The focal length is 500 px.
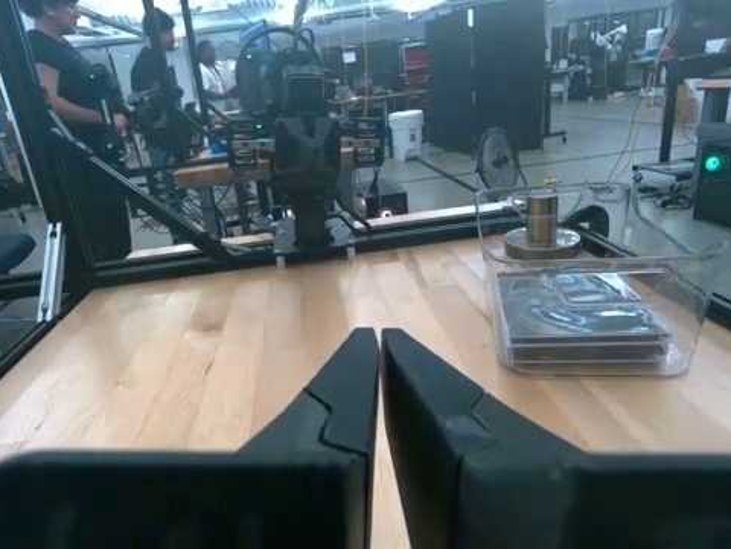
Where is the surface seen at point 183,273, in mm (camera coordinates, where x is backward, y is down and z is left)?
(-736, -1, 280)

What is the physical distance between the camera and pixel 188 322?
57.7cm

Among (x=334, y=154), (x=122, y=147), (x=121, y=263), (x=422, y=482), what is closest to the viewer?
(x=422, y=482)

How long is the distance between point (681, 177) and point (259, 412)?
452.3 centimetres

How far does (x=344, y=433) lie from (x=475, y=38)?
5450 mm

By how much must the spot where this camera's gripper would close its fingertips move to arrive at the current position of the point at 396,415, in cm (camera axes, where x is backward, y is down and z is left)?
(1.6, 0.9, -0.2)

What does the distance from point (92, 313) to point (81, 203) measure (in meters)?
0.210

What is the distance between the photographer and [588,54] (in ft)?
16.107

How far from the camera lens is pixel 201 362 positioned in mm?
489

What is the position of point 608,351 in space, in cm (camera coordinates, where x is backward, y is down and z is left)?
(-42.8, 6.5, -20.5)

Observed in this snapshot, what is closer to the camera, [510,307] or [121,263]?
[510,307]

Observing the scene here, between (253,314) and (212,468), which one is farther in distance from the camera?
(253,314)

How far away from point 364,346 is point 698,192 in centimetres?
412.7

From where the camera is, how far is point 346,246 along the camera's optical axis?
0.741 meters

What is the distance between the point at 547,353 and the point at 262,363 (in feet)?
0.857

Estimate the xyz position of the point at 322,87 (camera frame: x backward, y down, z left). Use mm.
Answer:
(-577, -221, 52)

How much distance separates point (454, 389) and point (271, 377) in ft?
1.299

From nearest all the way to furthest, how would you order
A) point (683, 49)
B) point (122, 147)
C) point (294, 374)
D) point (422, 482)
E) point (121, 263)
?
point (422, 482)
point (294, 374)
point (121, 263)
point (122, 147)
point (683, 49)

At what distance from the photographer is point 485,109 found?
5.045 meters

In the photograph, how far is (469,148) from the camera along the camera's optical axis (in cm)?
517.1

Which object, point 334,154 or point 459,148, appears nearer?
point 334,154

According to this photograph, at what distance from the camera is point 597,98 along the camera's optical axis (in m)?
5.010

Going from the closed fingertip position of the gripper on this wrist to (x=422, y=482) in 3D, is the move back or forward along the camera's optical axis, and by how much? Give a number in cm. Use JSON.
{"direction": "back", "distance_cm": 3.1}

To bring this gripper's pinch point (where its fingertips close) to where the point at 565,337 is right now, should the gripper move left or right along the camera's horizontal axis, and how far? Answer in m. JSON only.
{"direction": "right", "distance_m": 0.171}

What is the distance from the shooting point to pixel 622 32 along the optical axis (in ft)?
15.779

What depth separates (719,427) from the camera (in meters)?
0.343

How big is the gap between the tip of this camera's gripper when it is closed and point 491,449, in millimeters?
52
